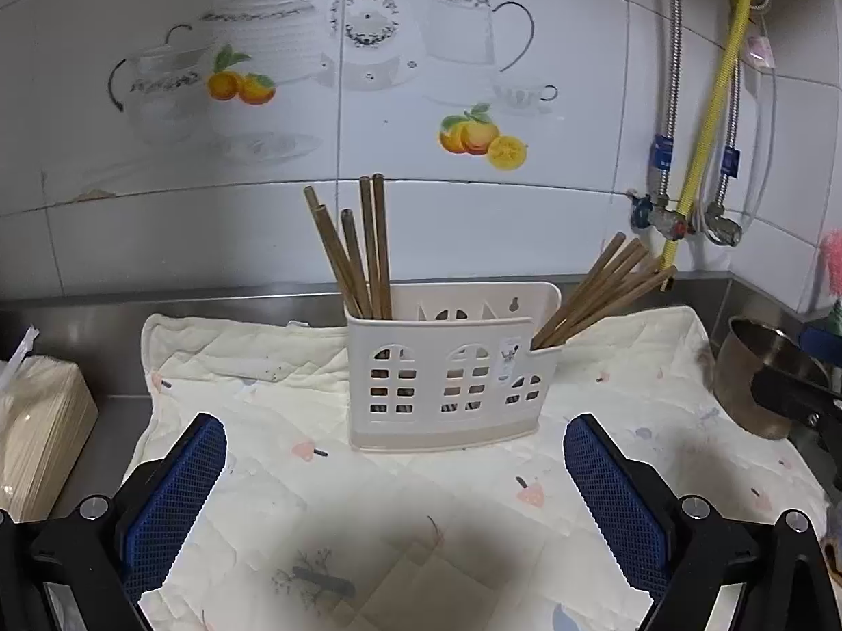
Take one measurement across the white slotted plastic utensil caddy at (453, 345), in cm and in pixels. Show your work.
Physical size ≈ 15.4 cm
Opposite edges: (452, 283), (456, 447)
Size in pixels = √((456 − 452)² + (447 − 283)²) = 164 px
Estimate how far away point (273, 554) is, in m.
0.264
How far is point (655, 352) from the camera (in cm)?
51.1
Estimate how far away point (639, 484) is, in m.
0.074
